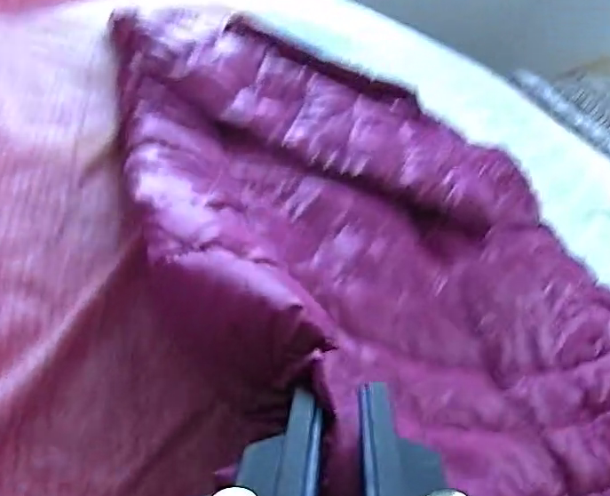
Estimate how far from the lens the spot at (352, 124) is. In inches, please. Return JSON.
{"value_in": 16.0}
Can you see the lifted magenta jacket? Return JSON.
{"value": true}
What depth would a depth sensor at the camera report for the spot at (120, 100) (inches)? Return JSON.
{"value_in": 12.9}
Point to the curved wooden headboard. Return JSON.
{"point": null}
